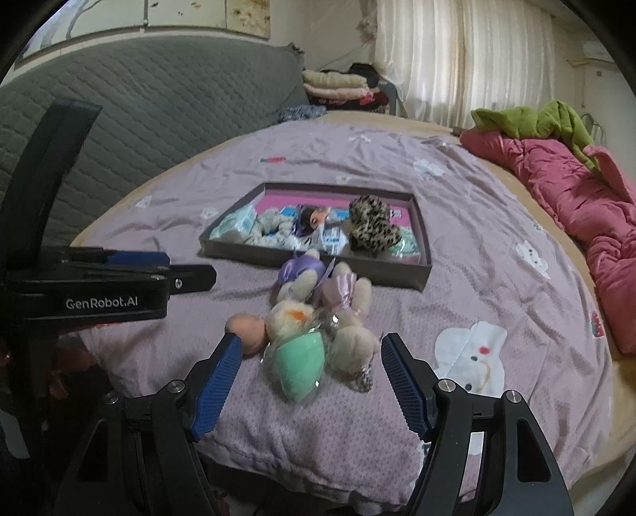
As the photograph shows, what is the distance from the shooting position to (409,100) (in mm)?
2082

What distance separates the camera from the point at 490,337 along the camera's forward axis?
0.208 m

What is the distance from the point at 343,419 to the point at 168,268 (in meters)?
0.169

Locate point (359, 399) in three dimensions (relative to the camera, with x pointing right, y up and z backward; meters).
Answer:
(0.038, -0.106, -0.182)

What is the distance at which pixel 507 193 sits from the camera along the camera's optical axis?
500 mm

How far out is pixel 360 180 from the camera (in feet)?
1.652

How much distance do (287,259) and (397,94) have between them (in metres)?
2.792

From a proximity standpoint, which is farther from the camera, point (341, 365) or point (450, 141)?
point (450, 141)

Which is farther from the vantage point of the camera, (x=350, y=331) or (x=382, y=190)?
(x=382, y=190)

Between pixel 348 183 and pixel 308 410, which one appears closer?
pixel 308 410

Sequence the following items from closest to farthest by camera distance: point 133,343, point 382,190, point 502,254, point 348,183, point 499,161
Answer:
point 133,343 < point 502,254 < point 382,190 < point 348,183 < point 499,161

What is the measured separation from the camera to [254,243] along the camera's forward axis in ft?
1.014

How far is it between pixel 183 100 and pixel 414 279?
948 mm

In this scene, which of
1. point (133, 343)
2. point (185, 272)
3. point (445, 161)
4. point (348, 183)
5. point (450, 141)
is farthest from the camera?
point (450, 141)

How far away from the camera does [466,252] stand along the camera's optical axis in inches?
12.72

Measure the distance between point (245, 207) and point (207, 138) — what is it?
27.99 inches

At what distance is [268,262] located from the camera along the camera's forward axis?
0.300 metres

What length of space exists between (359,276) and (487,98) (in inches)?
117.32

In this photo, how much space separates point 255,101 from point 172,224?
102.0cm

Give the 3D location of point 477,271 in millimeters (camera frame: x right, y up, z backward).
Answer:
(235, 1, -296)

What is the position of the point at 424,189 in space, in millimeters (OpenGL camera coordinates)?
(234, 174, -459)

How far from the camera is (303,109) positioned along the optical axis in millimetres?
1322

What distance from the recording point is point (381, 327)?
0.784 feet
